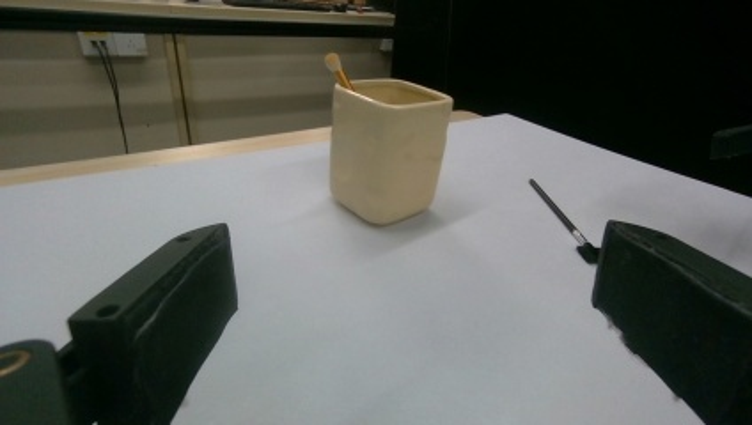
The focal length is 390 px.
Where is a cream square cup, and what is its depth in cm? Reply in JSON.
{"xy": [387, 151], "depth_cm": 30.0}
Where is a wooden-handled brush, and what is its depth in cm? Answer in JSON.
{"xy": [339, 69], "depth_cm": 32.0}
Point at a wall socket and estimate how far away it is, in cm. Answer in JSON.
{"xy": [112, 43], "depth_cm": 114.3}
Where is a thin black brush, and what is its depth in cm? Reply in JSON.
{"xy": [559, 213], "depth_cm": 39.7}
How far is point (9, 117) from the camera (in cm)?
106.7
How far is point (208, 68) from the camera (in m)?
1.379
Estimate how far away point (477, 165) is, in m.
0.493
